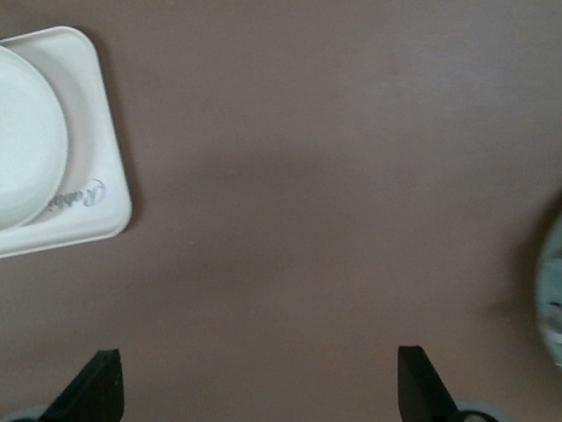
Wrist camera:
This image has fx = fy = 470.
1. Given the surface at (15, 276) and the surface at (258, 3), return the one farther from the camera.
the surface at (15, 276)
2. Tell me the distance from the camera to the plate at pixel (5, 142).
approximately 0.494 m
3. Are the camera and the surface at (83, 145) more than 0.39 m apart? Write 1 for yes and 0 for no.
1
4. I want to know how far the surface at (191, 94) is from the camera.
approximately 0.470 m
